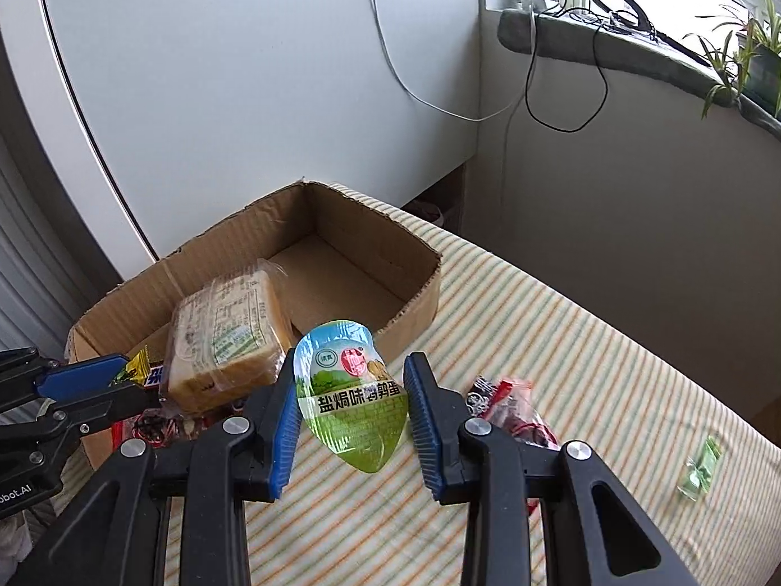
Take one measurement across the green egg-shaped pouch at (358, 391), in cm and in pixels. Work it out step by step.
Physical span ≈ 3.0 cm
Endpoints: (306, 423), (388, 374)
Span in the image = √((388 - 306)² + (423 - 374)²) = 96 px
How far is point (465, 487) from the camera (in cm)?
6.4
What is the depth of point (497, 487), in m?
0.06
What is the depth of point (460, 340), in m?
0.24
